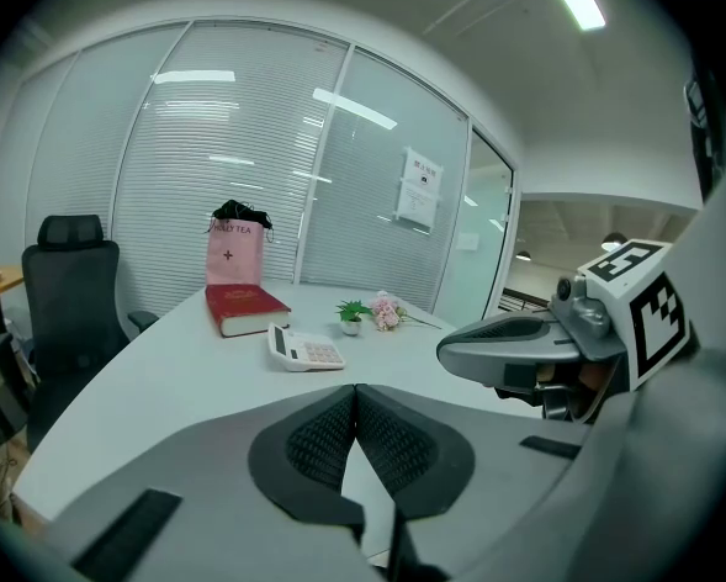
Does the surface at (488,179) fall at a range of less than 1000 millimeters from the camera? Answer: No.
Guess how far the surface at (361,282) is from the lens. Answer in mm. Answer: 1197 millimeters.
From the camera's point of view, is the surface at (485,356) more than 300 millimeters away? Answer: No.
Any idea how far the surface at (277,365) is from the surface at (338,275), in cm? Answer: 83.7 centimeters.
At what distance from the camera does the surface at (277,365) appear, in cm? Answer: 31.3 centimeters.
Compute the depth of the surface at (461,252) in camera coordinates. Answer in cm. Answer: 160.7 centimeters.
